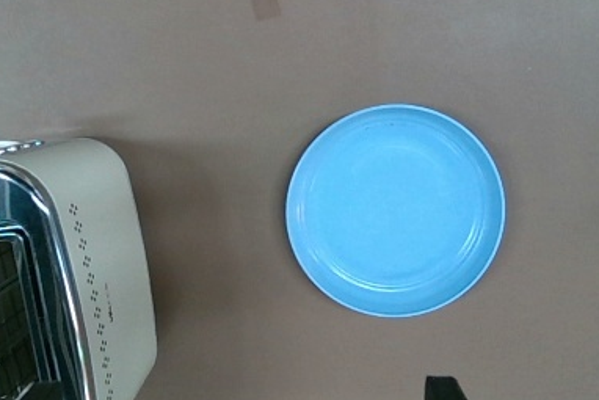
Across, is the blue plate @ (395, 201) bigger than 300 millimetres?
no

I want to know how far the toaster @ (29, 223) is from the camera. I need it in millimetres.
405

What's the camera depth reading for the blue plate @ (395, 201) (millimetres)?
569

